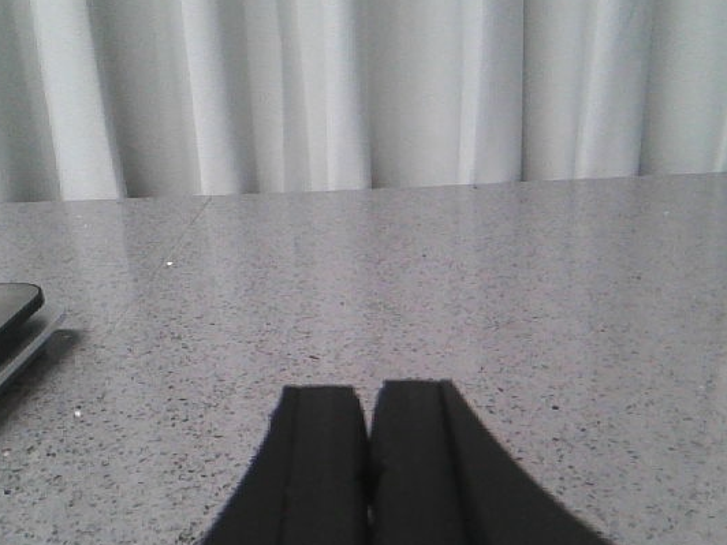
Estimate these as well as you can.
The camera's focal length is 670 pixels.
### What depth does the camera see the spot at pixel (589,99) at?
0.687 m.

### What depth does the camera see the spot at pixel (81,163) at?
0.697 m.

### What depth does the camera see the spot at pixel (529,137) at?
0.719 m.

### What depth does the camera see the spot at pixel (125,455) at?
0.290 m.

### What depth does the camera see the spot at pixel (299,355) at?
0.368 m.

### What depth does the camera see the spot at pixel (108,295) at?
0.460 m.

